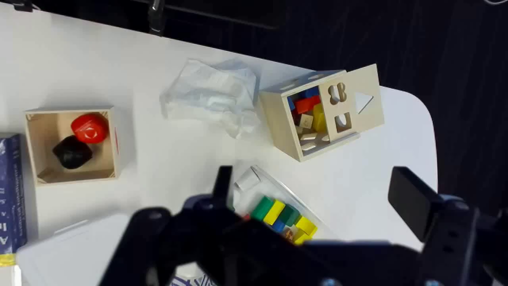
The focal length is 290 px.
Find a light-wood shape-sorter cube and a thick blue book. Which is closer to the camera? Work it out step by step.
Light-wood shape-sorter cube: pixel (279, 123), depth ≈ 59.5 cm
Thick blue book: pixel (10, 194), depth ≈ 51.1 cm
Comparison: 51.1 < 59.5
Closer: thick blue book
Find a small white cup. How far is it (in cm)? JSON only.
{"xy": [248, 179], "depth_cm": 64.8}
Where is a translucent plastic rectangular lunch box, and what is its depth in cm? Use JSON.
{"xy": [274, 190], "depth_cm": 72.0}
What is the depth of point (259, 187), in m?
0.71
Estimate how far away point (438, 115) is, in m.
1.78
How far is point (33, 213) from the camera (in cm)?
57.5
